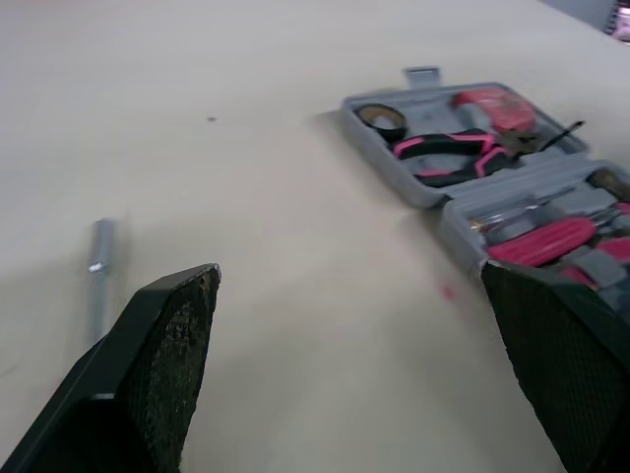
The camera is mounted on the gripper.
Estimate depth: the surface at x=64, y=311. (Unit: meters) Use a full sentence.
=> From the viewpoint of this photo, the surface at x=64, y=311 is 0.157 m away.
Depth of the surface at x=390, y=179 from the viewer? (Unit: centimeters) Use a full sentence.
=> The range from the camera to the surface at x=390, y=179 is 25.4 cm.
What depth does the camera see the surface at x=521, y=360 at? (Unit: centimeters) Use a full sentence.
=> Measured from the camera, the surface at x=521, y=360 is 8.4 cm away.
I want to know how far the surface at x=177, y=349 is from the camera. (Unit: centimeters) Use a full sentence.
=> Measured from the camera, the surface at x=177, y=349 is 7.2 cm away.
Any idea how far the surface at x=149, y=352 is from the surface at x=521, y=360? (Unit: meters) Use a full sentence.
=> The vector from the surface at x=149, y=352 to the surface at x=521, y=360 has a length of 0.075 m.
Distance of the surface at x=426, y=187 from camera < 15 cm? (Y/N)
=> N
